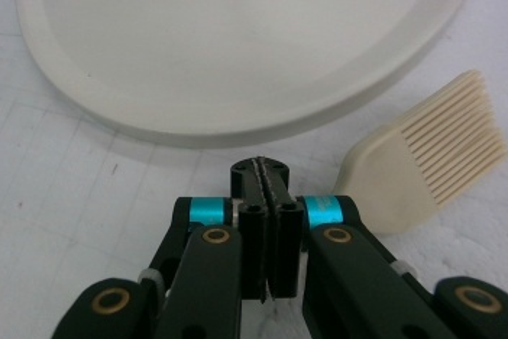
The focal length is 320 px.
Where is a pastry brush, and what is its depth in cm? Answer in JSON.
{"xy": [423, 170], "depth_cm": 9.7}
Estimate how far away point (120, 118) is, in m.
0.117
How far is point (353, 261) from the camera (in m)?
0.060
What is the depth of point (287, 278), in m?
0.077
